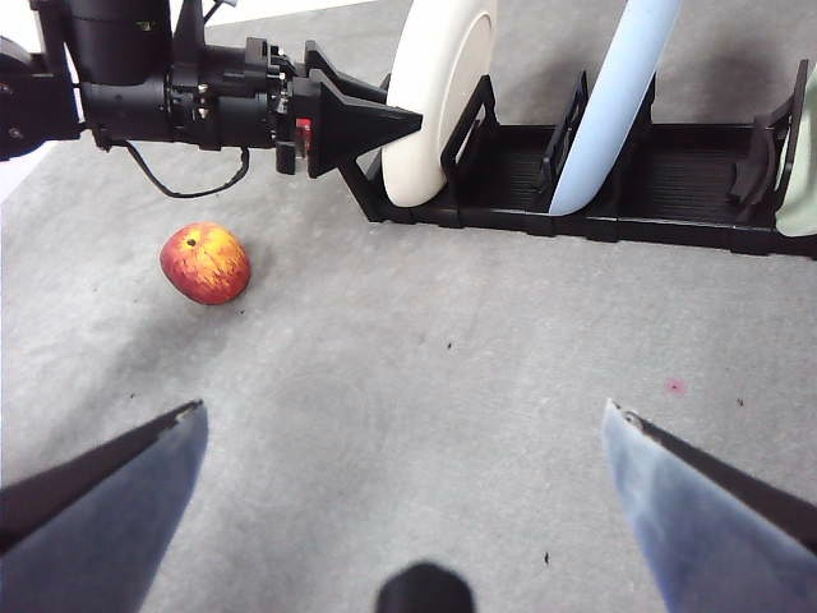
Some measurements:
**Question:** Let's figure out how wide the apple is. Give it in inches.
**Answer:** 3.1 inches

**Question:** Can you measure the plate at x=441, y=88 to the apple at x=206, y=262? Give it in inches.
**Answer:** 10.1 inches

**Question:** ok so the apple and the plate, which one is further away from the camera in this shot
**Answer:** The apple

